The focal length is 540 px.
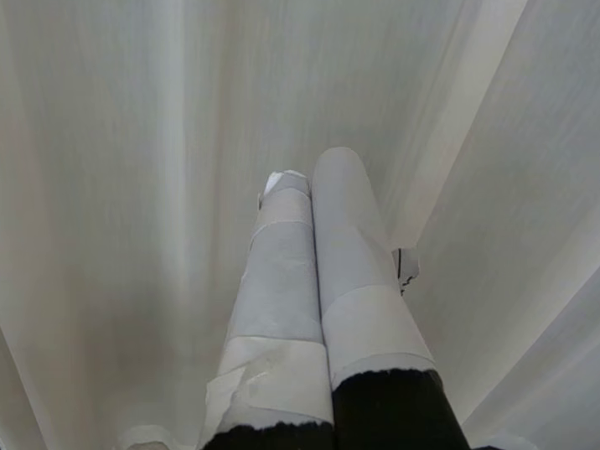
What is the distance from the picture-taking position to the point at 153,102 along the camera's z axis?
0.23m

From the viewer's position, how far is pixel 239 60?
217 millimetres

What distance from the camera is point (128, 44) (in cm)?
21.4

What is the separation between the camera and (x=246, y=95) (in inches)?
8.96
